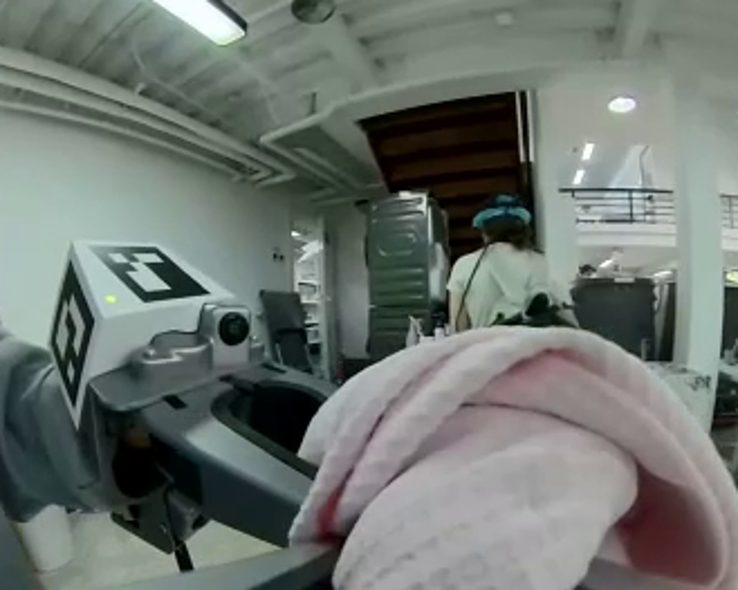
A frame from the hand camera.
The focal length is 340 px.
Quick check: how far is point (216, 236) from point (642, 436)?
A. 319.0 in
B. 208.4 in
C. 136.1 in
C
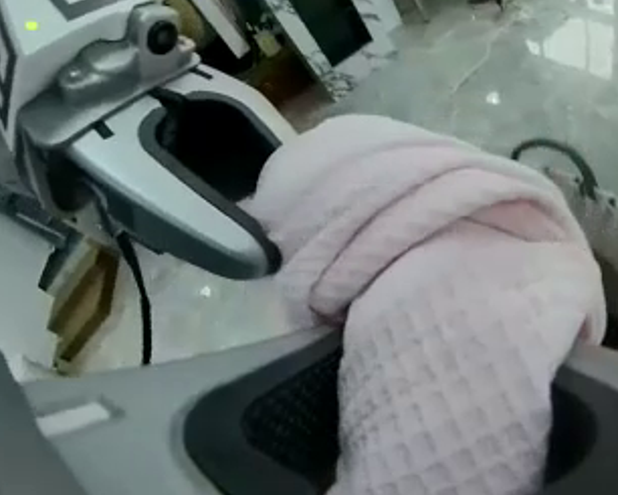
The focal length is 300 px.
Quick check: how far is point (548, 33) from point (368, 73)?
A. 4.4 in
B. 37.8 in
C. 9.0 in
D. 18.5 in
B
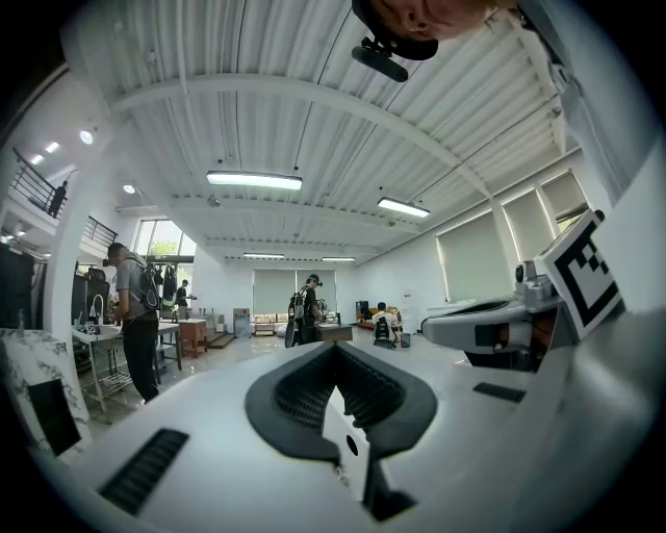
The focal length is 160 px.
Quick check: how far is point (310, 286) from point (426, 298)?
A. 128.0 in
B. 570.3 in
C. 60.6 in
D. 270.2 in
A
